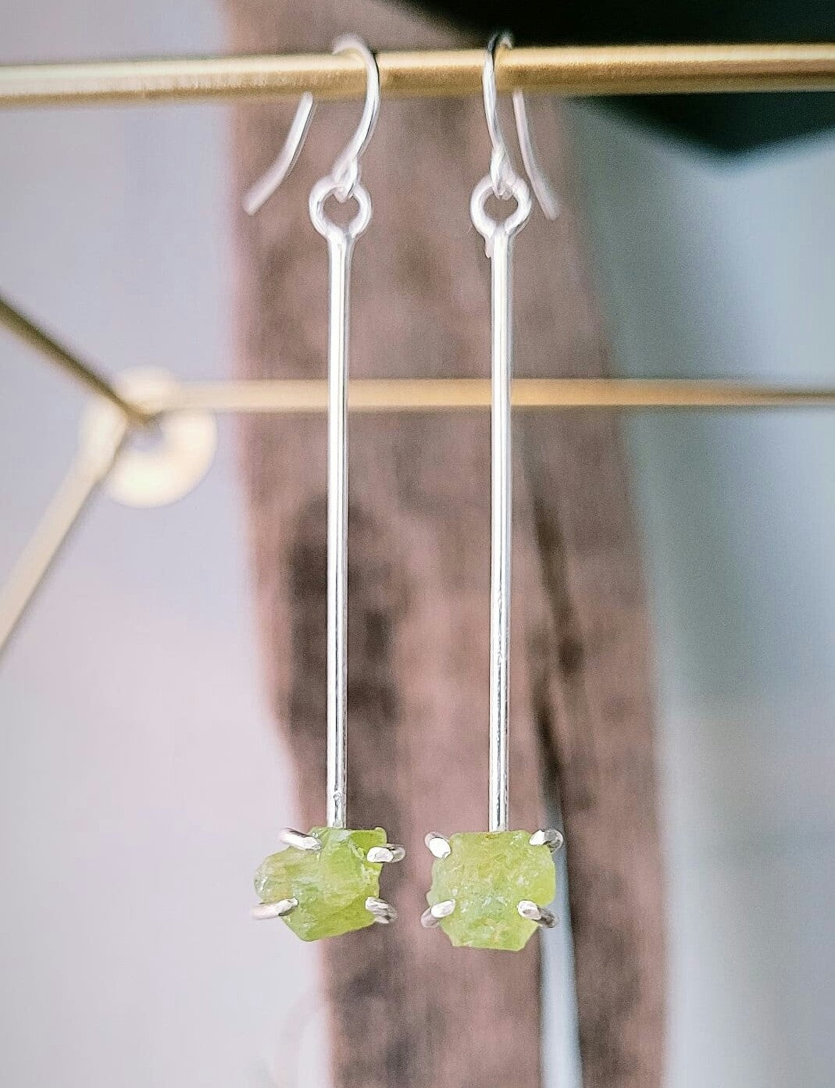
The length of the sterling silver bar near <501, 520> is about 1.8 in.
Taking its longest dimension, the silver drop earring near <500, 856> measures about 2.7 in.
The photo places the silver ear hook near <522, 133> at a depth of 5.0 in.
